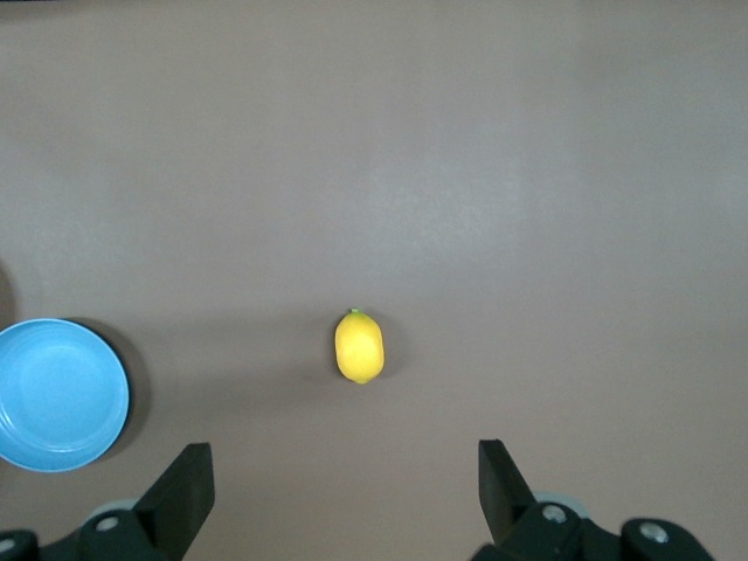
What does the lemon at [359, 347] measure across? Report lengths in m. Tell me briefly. The width of the lemon at [359, 347] is 0.058 metres.
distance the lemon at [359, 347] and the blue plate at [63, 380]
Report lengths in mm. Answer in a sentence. The segment joining the lemon at [359, 347] and the blue plate at [63, 380] has a length of 393 millimetres.
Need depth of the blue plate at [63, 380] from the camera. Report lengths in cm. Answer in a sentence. The camera sees the blue plate at [63, 380] at a depth of 58.3 centimetres.
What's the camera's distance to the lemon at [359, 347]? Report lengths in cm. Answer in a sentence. The lemon at [359, 347] appears at a camera distance of 54.1 centimetres.
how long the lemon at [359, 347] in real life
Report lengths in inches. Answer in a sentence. Measured end to end, the lemon at [359, 347] is approximately 3.6 inches.
